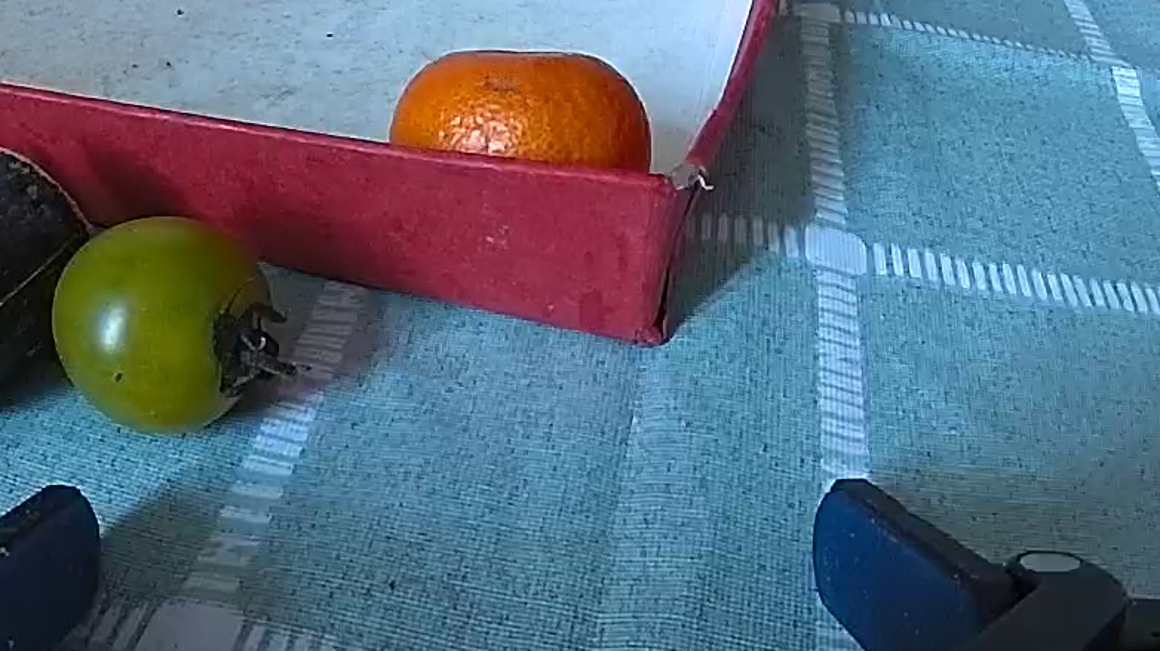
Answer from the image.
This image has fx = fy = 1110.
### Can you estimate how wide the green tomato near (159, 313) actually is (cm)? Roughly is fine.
3 centimetres

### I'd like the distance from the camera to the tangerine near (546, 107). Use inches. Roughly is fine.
7 inches

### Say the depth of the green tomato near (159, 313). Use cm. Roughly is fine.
16 centimetres

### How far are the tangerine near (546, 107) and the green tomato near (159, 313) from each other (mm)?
71 millimetres

